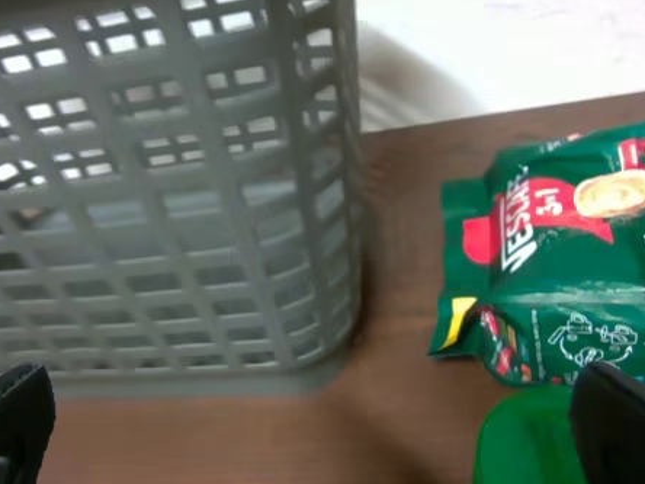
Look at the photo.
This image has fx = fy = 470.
**I'd like the distance from the camera to the spot at pixel 299,114.**
18.3cm

**Which is the more faraway one, the spot at pixel 125,324 or the spot at pixel 612,179?**
The spot at pixel 612,179

**Which is the closer of the two, the spot at pixel 114,366 or the spot at pixel 0,410?**
The spot at pixel 0,410

